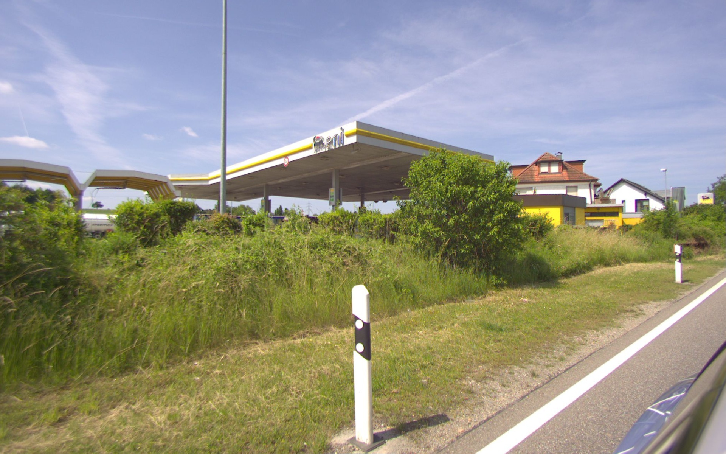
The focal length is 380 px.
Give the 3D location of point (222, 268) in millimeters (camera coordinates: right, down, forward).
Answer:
(-2005, 652, 5555)

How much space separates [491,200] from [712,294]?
207 inches

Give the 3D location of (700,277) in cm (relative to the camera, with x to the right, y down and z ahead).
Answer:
(1027, 157, 1126)

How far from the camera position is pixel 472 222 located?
32.2 feet

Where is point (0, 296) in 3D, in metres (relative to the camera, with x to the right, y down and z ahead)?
(-3.90, 0.77, 4.09)

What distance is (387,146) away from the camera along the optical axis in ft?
62.4

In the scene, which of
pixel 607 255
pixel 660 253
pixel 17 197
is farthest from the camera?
pixel 660 253

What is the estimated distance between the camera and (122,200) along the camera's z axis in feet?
21.9

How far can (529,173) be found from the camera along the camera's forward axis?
4271cm

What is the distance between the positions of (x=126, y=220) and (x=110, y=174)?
17802 millimetres

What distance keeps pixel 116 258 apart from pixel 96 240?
5.58 feet

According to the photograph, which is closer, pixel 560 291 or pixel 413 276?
pixel 413 276

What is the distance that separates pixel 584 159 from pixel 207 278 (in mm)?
46768

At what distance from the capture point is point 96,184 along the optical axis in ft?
84.6

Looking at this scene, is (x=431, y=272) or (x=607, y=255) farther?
(x=607, y=255)

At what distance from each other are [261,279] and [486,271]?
5.93 m

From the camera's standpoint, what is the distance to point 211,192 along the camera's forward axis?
40.0 meters

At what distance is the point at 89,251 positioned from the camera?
6.10 meters

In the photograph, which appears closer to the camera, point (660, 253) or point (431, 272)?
point (431, 272)

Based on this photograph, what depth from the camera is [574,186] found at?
41.1 m

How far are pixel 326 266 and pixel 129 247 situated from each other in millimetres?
3144

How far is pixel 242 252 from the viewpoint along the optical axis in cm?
639

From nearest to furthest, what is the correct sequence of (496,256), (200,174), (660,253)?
(496,256), (660,253), (200,174)
